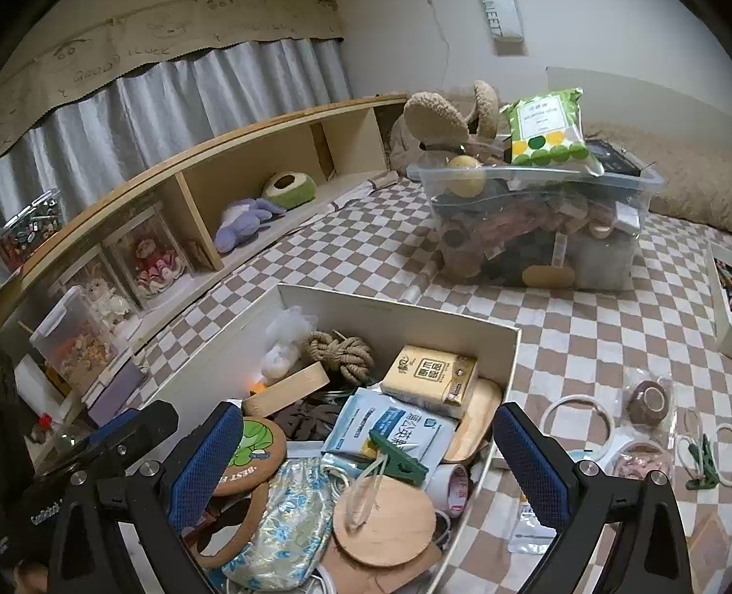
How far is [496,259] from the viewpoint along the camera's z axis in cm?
42.5

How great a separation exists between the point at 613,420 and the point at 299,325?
344mm

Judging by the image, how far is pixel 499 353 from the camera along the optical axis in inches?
8.85

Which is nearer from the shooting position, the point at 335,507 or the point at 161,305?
the point at 335,507

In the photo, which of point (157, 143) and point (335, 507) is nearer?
point (335, 507)

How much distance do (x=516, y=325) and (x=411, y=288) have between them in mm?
180

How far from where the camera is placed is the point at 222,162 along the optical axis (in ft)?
2.52

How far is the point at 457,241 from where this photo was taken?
437 millimetres

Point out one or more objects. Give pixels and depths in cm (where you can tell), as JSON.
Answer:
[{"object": "white box", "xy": [401, 311], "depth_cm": 26.2}, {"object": "round wooden disc", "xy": [384, 522], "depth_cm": 14.8}, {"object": "clear plastic bin", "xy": [539, 228]}, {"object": "white ring", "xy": [579, 421]}, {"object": "green clip", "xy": [399, 456], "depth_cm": 17.8}, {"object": "checkered bed cover", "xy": [582, 333], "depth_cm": 30.9}]

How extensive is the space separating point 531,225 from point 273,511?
16.98 inches

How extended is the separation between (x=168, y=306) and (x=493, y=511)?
2.196 ft

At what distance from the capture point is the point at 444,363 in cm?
24.4

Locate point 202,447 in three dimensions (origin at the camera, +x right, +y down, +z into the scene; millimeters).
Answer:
(-51, 46, 74)

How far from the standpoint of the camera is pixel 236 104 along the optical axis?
802 millimetres

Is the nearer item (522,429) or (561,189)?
(522,429)

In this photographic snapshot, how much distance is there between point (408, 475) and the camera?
17.0 centimetres

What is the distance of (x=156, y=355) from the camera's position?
0.45m

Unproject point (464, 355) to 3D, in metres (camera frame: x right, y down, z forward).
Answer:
(0.086, 0.051, 0.246)
